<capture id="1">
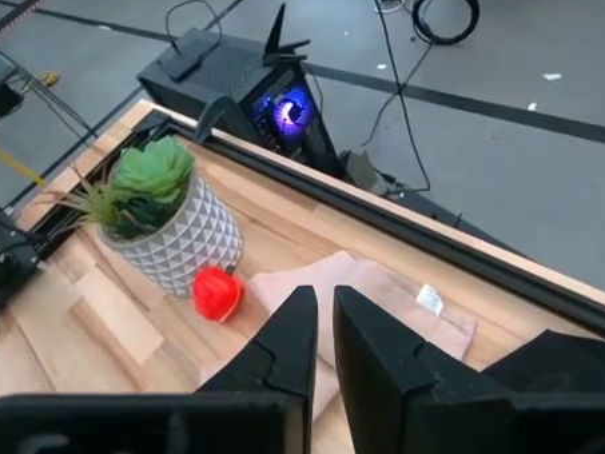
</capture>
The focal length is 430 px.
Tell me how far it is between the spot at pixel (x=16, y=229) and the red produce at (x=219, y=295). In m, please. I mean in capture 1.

0.46 metres

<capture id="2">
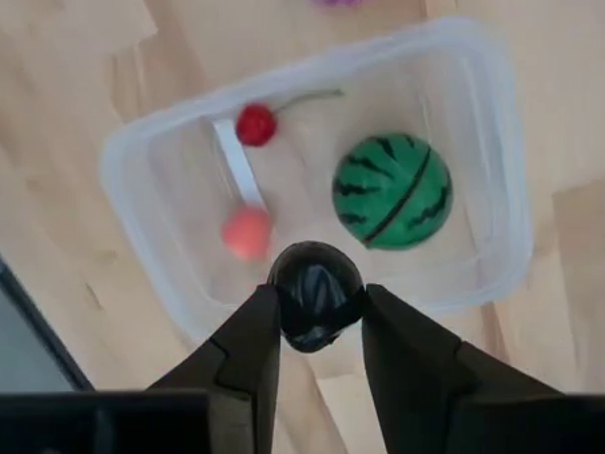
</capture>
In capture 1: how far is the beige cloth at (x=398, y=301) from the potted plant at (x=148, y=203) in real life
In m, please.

About 0.27 metres apart.

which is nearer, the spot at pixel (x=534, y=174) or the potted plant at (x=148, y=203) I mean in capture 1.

Should be the potted plant at (x=148, y=203).

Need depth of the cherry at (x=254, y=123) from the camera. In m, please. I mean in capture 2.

That's 0.24 metres.

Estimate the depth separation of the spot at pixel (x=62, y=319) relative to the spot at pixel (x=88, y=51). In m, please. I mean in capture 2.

By about 0.09 metres.

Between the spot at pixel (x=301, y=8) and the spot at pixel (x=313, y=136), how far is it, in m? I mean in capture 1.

It's about 1.78 metres.

